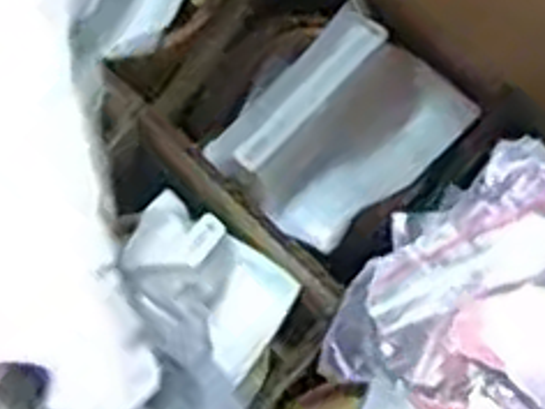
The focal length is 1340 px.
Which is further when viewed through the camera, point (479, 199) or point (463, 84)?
point (463, 84)

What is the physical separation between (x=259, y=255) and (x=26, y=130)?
0.746ft

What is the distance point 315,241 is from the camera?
52.9 cm

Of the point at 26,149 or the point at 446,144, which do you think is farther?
the point at 446,144

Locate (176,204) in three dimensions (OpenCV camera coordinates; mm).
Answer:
(-37, 0, 525)

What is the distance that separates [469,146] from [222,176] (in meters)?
0.10

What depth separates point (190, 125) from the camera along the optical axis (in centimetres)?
54.8

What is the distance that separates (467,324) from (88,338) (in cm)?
9.1

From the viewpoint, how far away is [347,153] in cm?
54.5

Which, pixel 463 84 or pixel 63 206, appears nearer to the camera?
pixel 63 206

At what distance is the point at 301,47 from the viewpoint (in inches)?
22.18

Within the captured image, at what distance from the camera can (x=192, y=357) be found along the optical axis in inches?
13.27

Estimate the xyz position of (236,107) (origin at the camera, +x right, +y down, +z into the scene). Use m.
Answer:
(-0.015, -0.040, 0.551)

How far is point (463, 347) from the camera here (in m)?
0.33

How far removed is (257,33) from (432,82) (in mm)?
74

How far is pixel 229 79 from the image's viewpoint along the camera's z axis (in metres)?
0.55

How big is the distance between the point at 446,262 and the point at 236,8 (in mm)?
252

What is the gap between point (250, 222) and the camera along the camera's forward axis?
531 mm

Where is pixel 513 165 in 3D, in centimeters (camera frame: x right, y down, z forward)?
(5.7, -1.0, 32.8)

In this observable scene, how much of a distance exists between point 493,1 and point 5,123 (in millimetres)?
241

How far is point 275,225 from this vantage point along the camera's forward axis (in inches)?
21.07
